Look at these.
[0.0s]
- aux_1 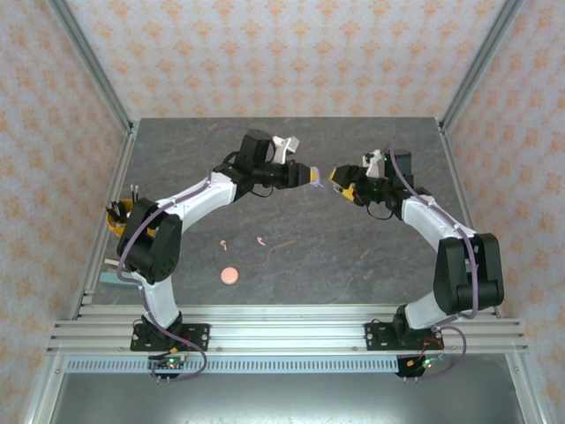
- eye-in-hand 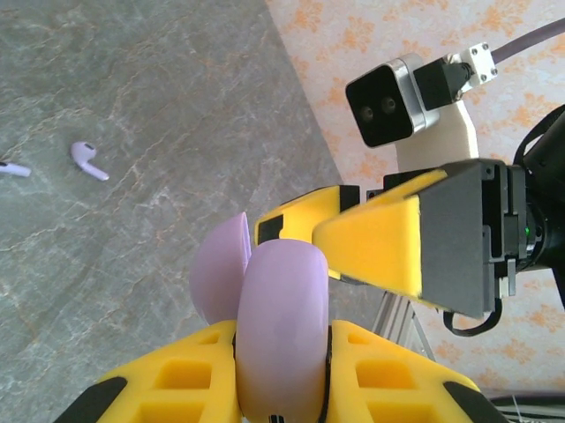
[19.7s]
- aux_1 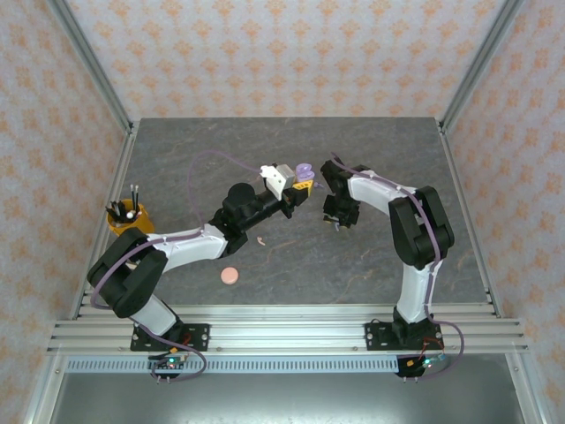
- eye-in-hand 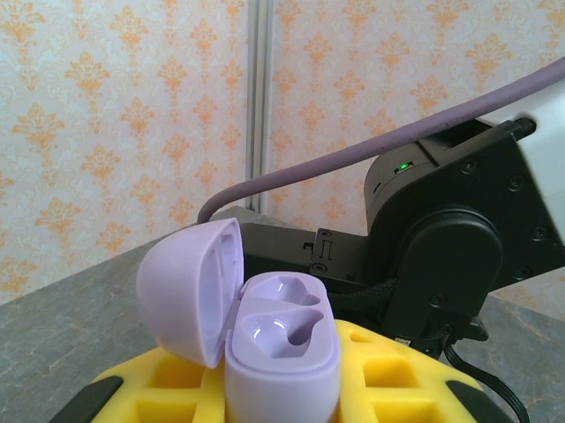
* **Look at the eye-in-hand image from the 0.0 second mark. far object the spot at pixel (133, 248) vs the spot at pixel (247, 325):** the spot at pixel (133, 248)
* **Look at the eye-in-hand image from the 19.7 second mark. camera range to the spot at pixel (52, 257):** 49cm
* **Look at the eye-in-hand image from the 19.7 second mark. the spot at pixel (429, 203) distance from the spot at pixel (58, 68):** 49cm
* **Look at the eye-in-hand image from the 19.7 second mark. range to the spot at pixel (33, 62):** 41cm
